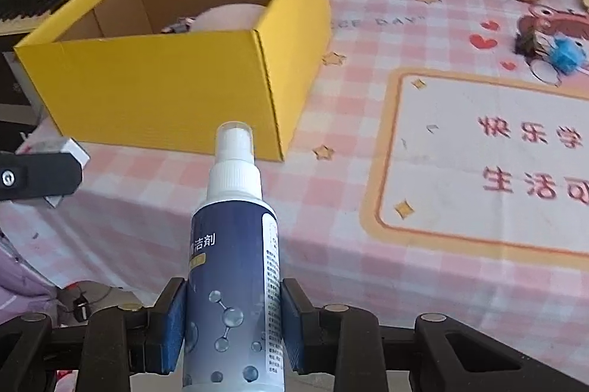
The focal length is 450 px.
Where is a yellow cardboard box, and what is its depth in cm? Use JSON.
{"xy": [116, 82], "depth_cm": 34.8}
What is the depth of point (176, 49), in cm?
30.0
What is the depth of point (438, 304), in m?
0.277
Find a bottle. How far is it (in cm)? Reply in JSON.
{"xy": [232, 337], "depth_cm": 11.4}
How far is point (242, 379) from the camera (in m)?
0.106
